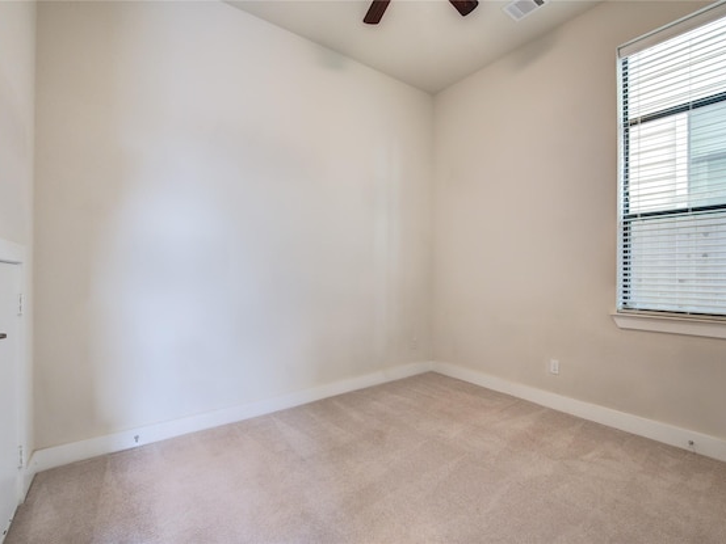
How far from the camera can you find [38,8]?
2.24 meters

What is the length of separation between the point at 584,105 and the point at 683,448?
259 cm

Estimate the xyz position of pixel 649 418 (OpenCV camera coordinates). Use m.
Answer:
(2.03, 1.04, 2.37)

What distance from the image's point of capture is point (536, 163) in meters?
3.09

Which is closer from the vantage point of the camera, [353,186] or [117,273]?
[117,273]

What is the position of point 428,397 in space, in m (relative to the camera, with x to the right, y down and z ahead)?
(0.62, 1.17, 3.24)

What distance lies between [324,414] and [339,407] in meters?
0.19

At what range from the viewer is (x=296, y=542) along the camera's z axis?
1.55m

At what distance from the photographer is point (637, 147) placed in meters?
2.49

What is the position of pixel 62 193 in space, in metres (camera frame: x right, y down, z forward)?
(-1.84, -0.49, 2.30)

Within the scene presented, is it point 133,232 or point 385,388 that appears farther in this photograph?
point 385,388

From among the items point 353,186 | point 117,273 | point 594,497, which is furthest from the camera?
point 353,186

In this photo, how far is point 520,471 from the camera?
2.00m

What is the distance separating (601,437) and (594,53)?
2921 mm

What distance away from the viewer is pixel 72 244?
7.64 ft

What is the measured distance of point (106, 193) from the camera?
2.41 m

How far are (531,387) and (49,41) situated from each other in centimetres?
428

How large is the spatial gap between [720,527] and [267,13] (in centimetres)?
429

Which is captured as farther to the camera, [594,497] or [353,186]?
[353,186]

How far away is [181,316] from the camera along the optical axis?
2.65 metres

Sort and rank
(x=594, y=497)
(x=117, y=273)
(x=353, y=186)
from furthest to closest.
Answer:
(x=353, y=186)
(x=117, y=273)
(x=594, y=497)

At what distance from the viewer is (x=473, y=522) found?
5.29 feet

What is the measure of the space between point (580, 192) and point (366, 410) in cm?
253
